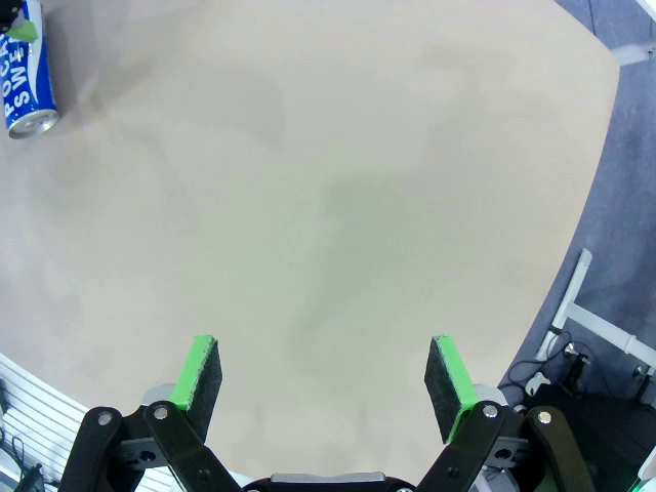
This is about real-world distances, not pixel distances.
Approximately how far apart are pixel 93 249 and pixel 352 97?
10.68 inches

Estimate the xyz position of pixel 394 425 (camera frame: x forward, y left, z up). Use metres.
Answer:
(0.383, -0.073, -0.194)

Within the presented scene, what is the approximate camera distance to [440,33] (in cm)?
28.8

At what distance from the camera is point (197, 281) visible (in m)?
0.315

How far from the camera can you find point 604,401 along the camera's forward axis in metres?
1.308

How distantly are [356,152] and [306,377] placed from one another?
218 millimetres

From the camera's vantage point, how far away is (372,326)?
34.8cm

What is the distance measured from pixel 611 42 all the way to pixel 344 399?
5.759 ft

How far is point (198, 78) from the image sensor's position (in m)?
0.281

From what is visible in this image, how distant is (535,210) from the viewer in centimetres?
34.1

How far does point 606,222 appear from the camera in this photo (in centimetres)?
133.7

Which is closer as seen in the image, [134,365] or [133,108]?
[133,108]

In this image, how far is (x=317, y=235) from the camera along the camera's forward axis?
319 mm

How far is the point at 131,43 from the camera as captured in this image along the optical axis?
0.886ft

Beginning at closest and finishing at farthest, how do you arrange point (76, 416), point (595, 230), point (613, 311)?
point (76, 416), point (595, 230), point (613, 311)

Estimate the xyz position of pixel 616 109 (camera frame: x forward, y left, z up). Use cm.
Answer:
(122.8, -130.0, 65.2)

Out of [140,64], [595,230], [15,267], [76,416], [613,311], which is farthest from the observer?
[613,311]

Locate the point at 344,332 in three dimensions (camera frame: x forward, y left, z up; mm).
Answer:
(346, -15, -75)

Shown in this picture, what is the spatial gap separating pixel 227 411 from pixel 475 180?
335mm

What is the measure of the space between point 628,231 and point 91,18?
1.989 metres

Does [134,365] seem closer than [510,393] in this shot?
Yes

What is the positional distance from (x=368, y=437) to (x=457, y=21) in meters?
0.442
